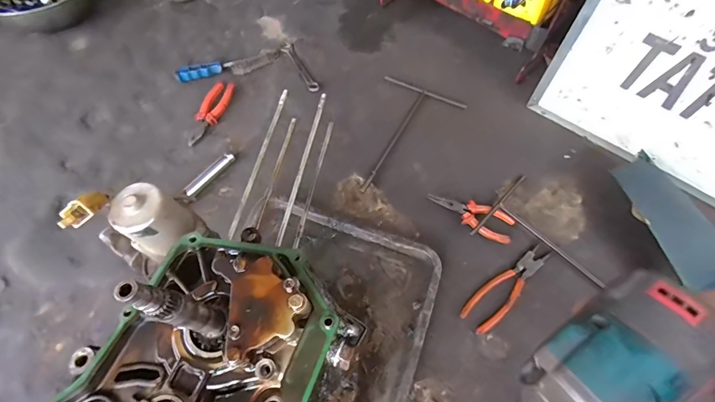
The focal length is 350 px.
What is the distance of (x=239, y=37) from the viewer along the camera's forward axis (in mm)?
892

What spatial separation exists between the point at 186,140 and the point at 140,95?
7.12 inches

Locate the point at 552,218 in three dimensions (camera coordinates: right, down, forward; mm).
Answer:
(355, 33, 644)

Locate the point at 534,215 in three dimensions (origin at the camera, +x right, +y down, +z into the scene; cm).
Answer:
(32.3, 2.6, 64.3)

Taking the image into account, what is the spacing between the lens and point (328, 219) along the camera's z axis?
63.3cm

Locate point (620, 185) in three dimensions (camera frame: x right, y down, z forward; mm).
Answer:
(443, -27, 595)

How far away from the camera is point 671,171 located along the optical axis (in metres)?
0.654

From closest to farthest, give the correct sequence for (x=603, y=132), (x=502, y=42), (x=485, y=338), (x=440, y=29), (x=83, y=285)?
(x=485, y=338)
(x=83, y=285)
(x=603, y=132)
(x=502, y=42)
(x=440, y=29)

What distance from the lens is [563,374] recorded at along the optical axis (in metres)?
0.201

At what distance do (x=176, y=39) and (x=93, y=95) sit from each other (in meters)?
0.240

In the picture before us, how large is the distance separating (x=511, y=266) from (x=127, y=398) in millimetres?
557

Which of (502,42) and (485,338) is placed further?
(502,42)

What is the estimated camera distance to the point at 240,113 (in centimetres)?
79.3

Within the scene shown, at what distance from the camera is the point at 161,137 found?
777 millimetres

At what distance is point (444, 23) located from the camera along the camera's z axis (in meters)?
0.846

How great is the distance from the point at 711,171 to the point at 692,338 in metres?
0.617

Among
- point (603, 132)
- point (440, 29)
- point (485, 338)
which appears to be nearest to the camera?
point (485, 338)

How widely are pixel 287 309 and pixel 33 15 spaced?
1067 millimetres

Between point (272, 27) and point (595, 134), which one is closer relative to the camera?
point (595, 134)

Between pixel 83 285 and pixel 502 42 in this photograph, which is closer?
pixel 83 285

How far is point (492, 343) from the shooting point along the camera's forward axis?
0.553 m

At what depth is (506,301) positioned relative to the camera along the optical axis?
578 millimetres

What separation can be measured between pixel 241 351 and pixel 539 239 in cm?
54.2
